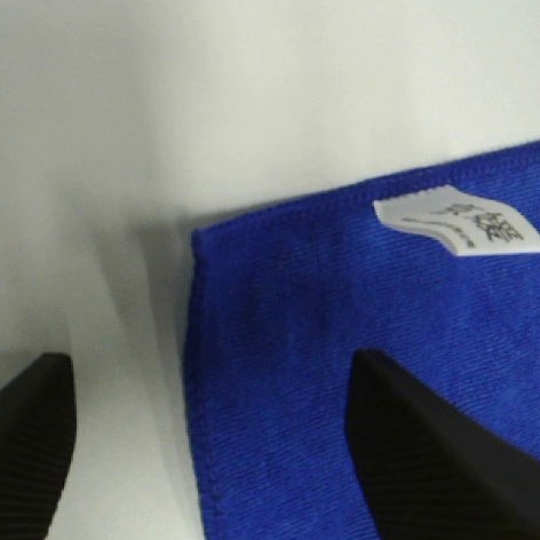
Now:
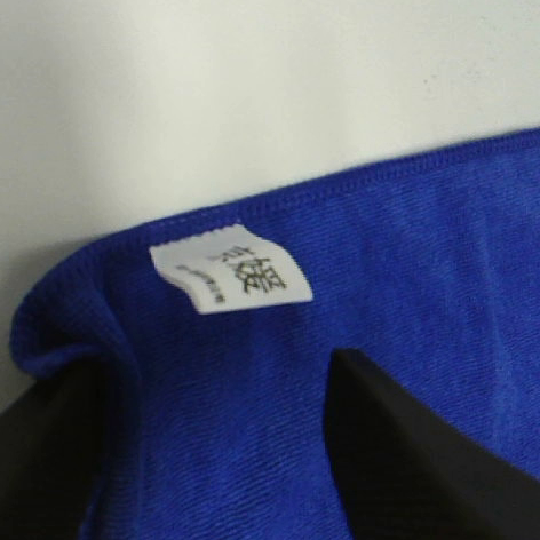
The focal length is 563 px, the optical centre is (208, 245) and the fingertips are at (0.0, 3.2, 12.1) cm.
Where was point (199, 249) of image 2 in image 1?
[420, 206]
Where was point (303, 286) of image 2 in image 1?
[537, 238]
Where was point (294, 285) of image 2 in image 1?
[529, 237]
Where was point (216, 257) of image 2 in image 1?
[443, 212]
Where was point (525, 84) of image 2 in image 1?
out of view
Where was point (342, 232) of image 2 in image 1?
out of view
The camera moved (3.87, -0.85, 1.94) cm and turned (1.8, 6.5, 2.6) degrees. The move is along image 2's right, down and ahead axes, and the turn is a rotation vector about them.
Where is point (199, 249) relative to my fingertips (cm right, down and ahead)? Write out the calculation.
In image 1: (420, 206)
Lens distortion: small
Without the rotation = (420, 206) rotated by (-1.8, -6.5, -2.6) degrees = (348, 217)
Disparity in x = 348 − 199 = 149 px
Pixels from centre = 348 − 208 = 140 px
Depth = (focal length × move right − pixels from centre × move ahead) / disparity = (563 × 3.87 − 140 × 1.94) / 149 = (2178.81 − 271.6) / 149 = 1907.21 / 149 = 12.8 cm
Right of the camera = (x − centre x) × depth / focal length = (199 − 208) × 12.8 / 563 = -0.2 cm
Down from the camera = (y − centre y) × depth / focal length = (249 − 245) × 12.8 / 563 = 0.1 cm
Offset = (right, down, depth) − fingertips = (-0.2, 0.1, 12.8) − (0.0, 3.2, 12.1) = (-0.2, -3.1, 0.7) cm
Between the fingers? no
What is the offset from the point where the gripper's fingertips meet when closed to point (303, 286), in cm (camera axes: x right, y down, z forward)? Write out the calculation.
In image 1: (537, 238)
Lens distortion: small
Without the rotation = (537, 238) rotated by (-1.8, -6.5, -2.6) degrees = (456, 243)
Disparity in x = 456 − 303 = 153 px
Pixels from centre = 456 − 208 = 248 px
Depth = (focal length × move right − pixels from centre × move ahead) / disparity = (563 × 3.87 − 248 × 1.94) / 153 = (2178.81 − 481.12) / 153 = 1697.69 / 153 = 11.1 cm
Right of the camera = (x − centre x) × depth / focal length = (303 − 208) × 11.1 / 563 = 1.9 cm
Down from the camera = (y − centre y) × depth / focal length = (286 − 245) × 11.1 / 563 = 0.8 cm
Offset = (right, down, depth) − fingertips = (1.9, 0.8, 11.1) − (0.0, 3.2, 12.1) = (1.9, -2.4, -1.0) cm
Between the fingers? no
